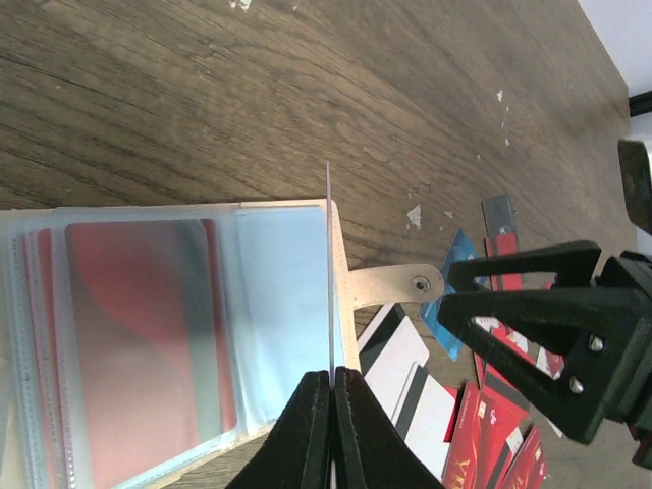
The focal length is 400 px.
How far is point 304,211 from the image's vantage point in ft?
0.662

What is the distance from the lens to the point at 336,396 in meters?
0.077

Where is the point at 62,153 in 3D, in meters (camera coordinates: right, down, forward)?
(-0.094, -0.033, 0.138)

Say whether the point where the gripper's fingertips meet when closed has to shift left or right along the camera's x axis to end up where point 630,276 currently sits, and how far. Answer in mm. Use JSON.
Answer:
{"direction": "right", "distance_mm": 130}

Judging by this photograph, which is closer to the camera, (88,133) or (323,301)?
(88,133)

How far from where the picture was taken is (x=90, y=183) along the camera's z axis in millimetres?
143

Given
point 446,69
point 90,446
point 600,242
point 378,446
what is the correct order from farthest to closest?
point 600,242 → point 446,69 → point 90,446 → point 378,446

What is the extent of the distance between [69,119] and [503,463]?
35.9cm

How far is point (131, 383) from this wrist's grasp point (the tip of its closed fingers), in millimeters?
81

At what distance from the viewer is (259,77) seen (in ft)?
0.646

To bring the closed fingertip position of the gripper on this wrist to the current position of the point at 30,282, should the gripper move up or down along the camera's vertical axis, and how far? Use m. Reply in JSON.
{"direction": "up", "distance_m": 0.024}

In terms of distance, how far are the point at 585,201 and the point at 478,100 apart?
27.5 cm

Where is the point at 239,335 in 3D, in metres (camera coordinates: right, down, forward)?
(-0.038, 0.037, 0.170)

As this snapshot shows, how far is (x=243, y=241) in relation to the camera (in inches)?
6.92

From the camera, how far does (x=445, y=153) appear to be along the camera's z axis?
0.304 m

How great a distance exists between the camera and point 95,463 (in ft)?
0.418

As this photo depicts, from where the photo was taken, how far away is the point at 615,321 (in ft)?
0.488

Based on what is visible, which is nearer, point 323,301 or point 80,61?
point 80,61

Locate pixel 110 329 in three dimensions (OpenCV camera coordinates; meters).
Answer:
(-0.074, 0.027, 0.133)

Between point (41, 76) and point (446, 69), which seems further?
point (446, 69)

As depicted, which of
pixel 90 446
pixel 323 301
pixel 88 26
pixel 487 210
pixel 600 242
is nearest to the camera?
pixel 90 446

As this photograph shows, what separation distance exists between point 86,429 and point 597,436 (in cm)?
54.1

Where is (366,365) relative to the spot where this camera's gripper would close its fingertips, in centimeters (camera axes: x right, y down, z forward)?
(2.0, 3.2, 13.0)

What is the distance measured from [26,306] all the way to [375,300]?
160 millimetres

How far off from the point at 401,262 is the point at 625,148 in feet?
0.425

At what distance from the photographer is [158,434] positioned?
0.142 m

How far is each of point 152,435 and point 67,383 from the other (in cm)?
3.5
